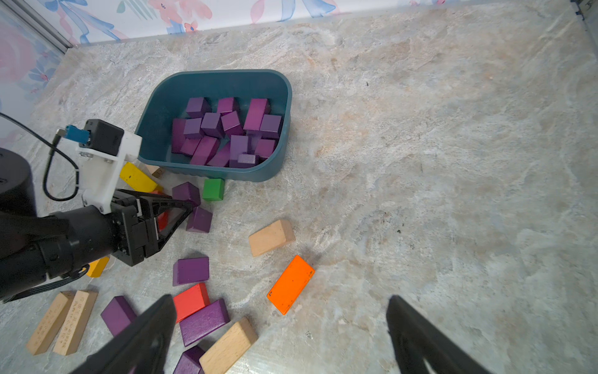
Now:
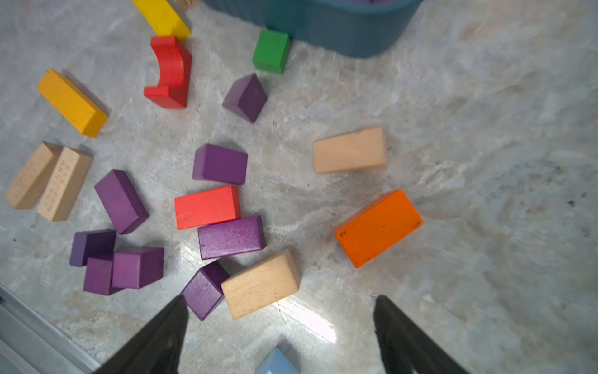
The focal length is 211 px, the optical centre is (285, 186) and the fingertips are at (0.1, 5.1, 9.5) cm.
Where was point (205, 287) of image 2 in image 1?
[188, 366]
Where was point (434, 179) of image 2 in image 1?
[323, 239]
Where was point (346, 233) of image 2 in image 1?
[272, 293]
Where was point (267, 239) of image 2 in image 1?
[230, 315]
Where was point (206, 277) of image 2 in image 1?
[188, 358]
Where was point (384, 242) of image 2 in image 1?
[295, 291]
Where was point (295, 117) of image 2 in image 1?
[234, 224]
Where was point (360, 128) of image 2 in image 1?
[274, 220]
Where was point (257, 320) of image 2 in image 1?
out of view
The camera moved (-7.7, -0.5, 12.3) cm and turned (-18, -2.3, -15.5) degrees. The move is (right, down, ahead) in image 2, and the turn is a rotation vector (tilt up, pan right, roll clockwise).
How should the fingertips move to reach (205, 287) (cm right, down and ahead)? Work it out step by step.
In image 1: (188, 366)
Lens distortion: small, but non-square pixels can throw off triangulation
Estimated depth: about 19.2 cm
Right of the camera: about -7.3 cm
Down from the camera: about 8.6 cm
Offset = (right, down, depth) - fingertips = (-7.3, 8.6, 19.2) - (0.1, 5.1, 9.5) = (-7.4, 3.5, 9.7) cm
Would closing now pinch that exact spot? no
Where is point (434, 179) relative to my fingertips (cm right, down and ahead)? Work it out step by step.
In image 1: (323, 239)
Lens distortion: small
Without the rotation = (323, 239) rotated by (18, 2.3, 15.5) degrees = (324, 182)
Shift in x = 324 - 434 = -110 px
Pixels from centre = 324 - 285 = 39 px
Depth = (focal length * move right - pixels from centre * move ahead) / shift = (211 * (-7.7) - 39 * 12.3) / (-110) = (-1624.7 - 479.7) / (-110) = -2104.4 / (-110) = 19.1 cm
Right of the camera = (x - centre x) * depth / focal length = (434 - 285) * 19.1 / 211 = 13.5 cm
Down from the camera = (y - centre y) * depth / focal length = (179 - 186) * 19.1 / 211 = -0.6 cm
Offset = (right, down, depth) - fingertips = (13.5, -0.6, 19.1) - (0.1, 5.1, 9.5) = (13.4, -5.7, 9.6) cm
Would closing now pinch that exact spot? no
